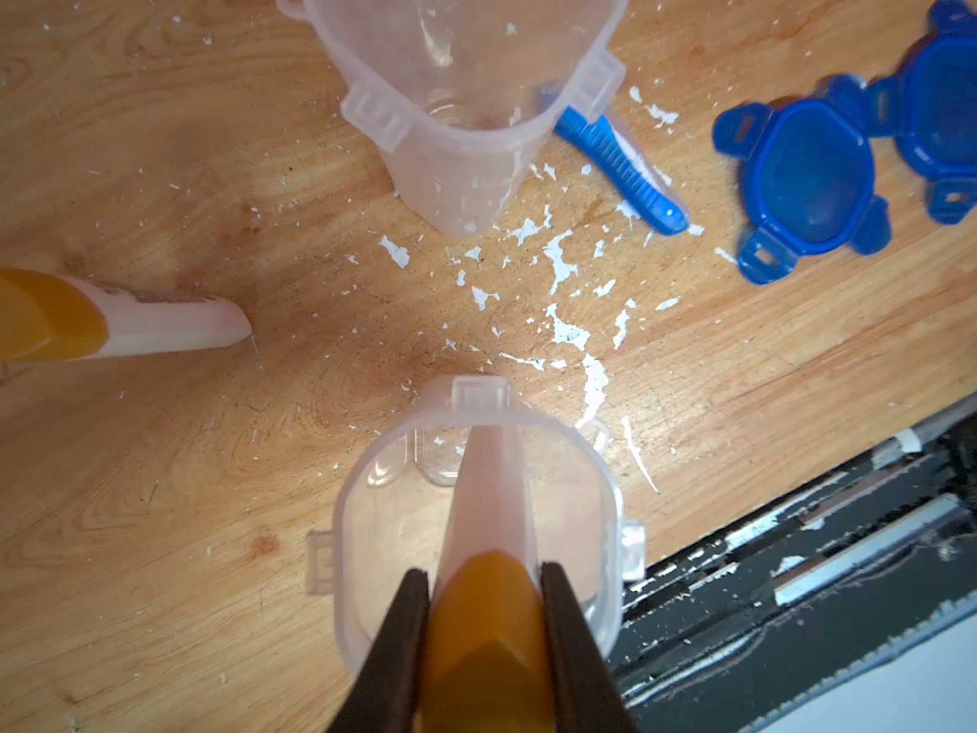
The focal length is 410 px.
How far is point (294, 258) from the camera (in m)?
0.229
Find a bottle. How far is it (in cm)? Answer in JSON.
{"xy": [10, 314], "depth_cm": 11.0}
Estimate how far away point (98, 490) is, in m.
0.225
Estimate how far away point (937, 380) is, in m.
0.273
